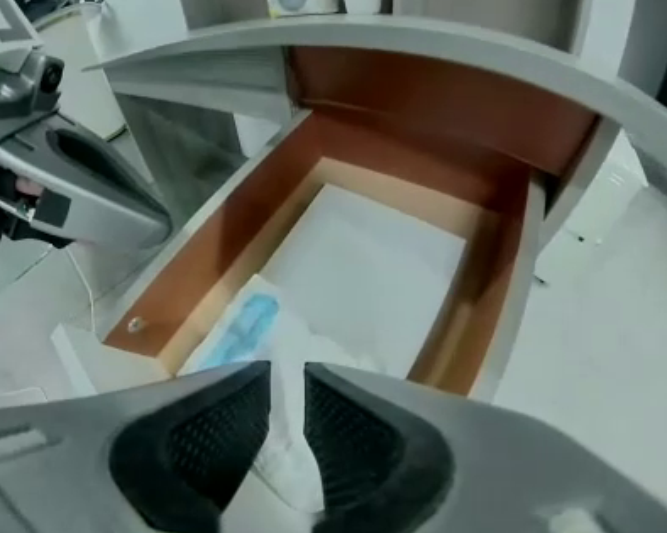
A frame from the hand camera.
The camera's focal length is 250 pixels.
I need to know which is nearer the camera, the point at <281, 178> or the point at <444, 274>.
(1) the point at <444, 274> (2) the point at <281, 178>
1

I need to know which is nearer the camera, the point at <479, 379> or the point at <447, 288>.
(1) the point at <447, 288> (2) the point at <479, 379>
2

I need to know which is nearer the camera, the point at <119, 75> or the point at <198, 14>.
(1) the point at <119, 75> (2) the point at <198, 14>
1

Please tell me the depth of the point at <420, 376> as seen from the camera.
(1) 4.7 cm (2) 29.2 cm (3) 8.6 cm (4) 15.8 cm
4

